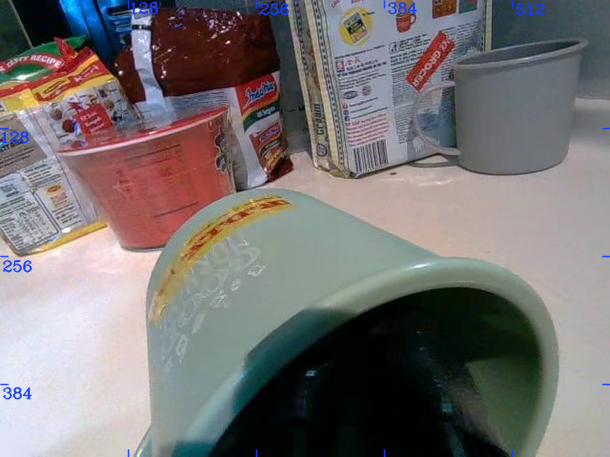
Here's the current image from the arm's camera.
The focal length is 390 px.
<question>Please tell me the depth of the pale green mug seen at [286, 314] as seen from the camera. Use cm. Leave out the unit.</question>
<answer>6.0</answer>
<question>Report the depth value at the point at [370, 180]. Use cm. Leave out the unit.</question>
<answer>33.5</answer>
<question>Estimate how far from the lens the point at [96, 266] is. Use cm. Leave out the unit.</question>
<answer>29.2</answer>
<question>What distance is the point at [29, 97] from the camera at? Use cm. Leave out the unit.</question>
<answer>32.4</answer>
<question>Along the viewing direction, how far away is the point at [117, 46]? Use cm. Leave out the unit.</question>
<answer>43.6</answer>
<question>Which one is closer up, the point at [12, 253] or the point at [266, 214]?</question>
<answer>point at [266, 214]</answer>
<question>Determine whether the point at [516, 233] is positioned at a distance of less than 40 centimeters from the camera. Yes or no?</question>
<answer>yes</answer>
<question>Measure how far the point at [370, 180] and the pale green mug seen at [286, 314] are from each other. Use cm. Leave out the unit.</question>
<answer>28.7</answer>
